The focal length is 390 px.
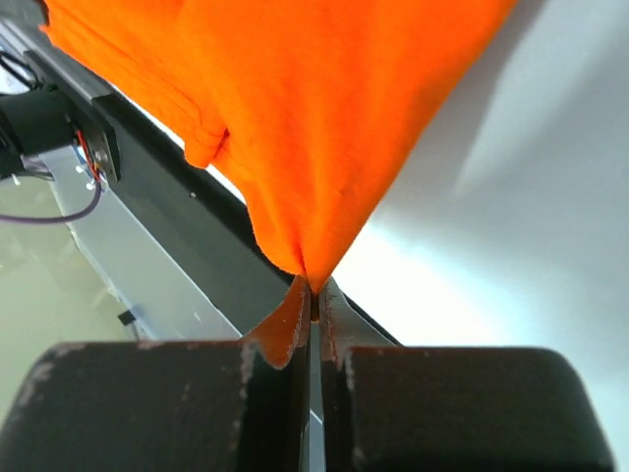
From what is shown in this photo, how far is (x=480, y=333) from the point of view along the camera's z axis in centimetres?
17.3

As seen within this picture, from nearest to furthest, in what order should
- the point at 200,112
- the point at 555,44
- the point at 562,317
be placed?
the point at 555,44, the point at 562,317, the point at 200,112

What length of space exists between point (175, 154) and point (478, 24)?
0.279m

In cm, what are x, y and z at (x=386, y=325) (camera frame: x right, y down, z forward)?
(4.2, 5.3, 21.8)

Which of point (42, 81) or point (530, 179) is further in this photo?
point (42, 81)

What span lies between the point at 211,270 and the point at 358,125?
0.246 m

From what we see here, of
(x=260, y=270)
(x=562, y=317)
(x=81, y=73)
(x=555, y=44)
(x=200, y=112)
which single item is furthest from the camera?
(x=81, y=73)

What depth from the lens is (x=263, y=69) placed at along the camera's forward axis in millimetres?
186

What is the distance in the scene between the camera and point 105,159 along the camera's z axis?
415 millimetres

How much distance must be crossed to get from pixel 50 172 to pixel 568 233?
2.918 feet

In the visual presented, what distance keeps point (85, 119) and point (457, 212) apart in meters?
0.421

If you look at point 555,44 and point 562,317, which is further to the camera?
point 562,317

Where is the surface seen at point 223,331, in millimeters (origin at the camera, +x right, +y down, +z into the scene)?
(-105, 108, 416)

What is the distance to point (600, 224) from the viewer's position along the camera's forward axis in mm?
119

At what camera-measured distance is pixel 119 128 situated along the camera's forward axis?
0.371m

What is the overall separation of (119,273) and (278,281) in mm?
543

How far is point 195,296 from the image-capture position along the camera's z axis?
431 millimetres

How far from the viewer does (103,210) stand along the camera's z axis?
0.561 metres

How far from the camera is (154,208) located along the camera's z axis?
39.6cm

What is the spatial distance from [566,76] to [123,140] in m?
0.389

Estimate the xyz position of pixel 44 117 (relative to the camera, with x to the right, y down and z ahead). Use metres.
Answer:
(-0.302, -0.133, 0.401)

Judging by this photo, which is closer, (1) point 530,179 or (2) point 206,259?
(1) point 530,179

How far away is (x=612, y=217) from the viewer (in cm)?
11.5
